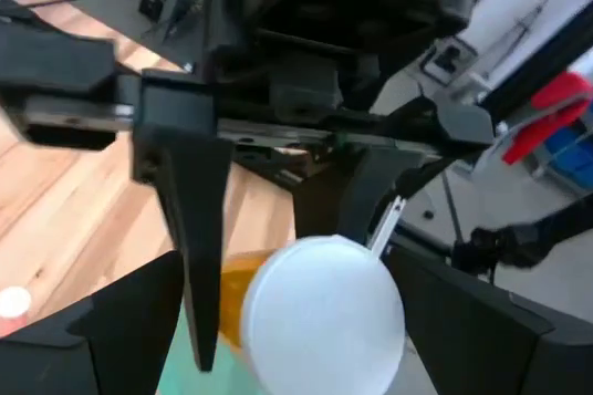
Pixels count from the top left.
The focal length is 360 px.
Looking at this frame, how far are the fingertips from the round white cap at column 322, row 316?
2.5 centimetres

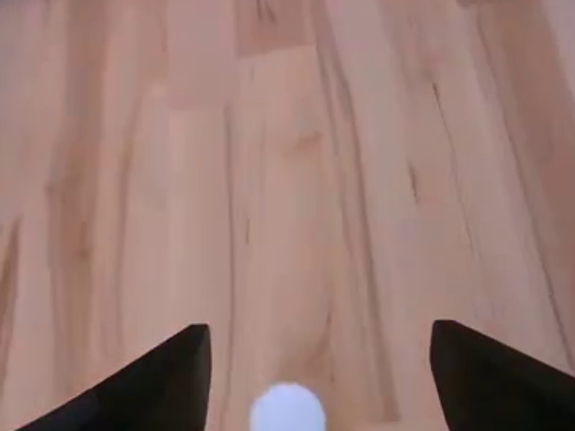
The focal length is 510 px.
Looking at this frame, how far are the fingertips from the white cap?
8.2 centimetres

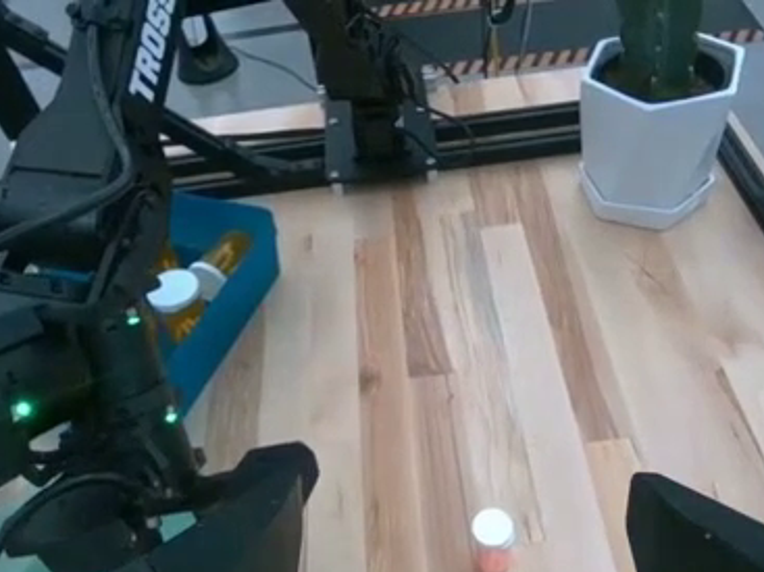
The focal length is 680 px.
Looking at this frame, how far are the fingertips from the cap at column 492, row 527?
34.4 centimetres

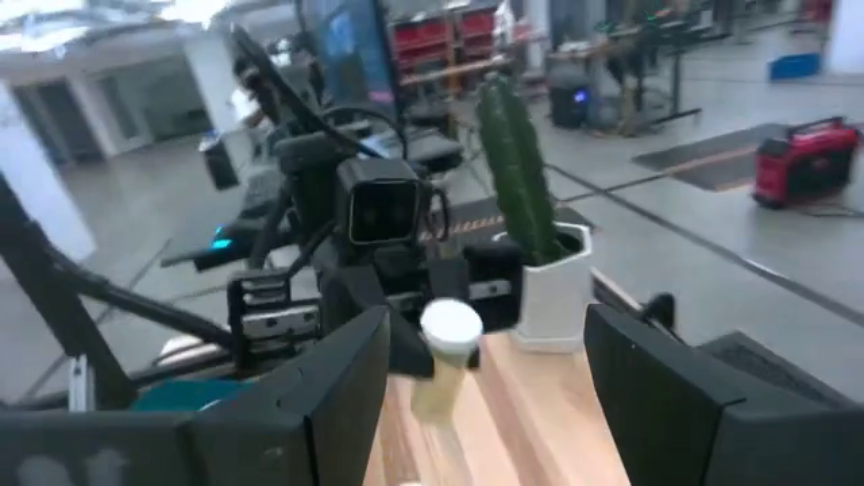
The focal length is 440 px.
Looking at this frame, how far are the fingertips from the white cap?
8.3 centimetres

